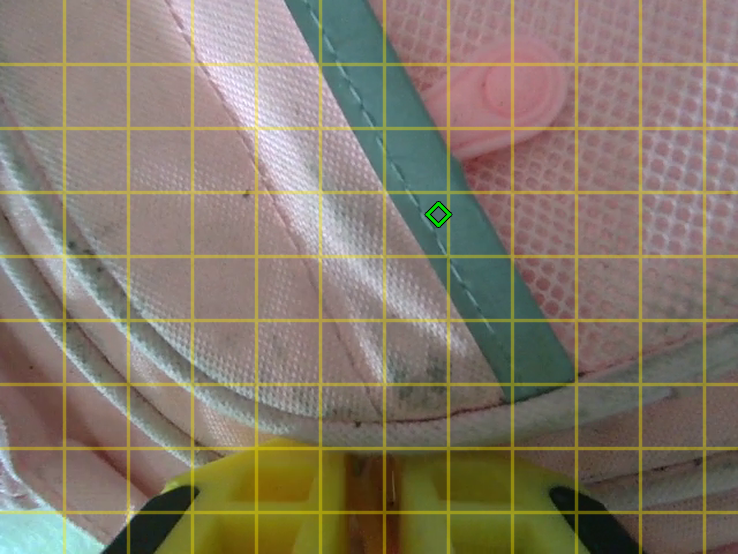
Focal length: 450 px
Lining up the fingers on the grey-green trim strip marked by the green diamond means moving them 1 cm right and 5 cm up.
